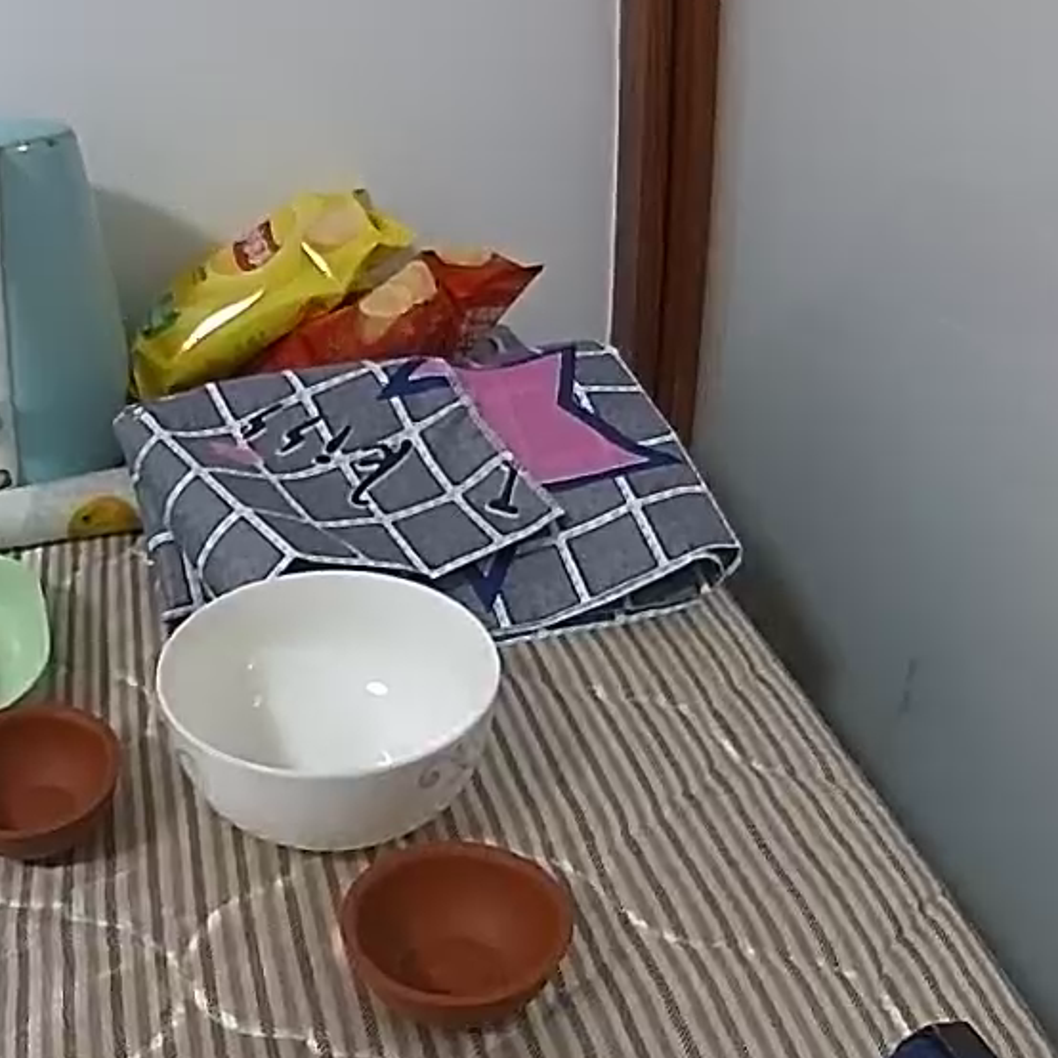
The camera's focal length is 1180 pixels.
> The blue kettle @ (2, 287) would fall on which page of a book spread, right or left, if the image is printed mirrored?
A: right
B: left
A
> If this photo were rotated 90 degrees counterclockwise, would the blue kettle end up nearer the top or bottom?
A: top
B: bottom
B
> To reach the white bowl @ (321, 701) from the image centre, should the gripper move away from or towards the image's left edge?
A: away from
B: towards
B
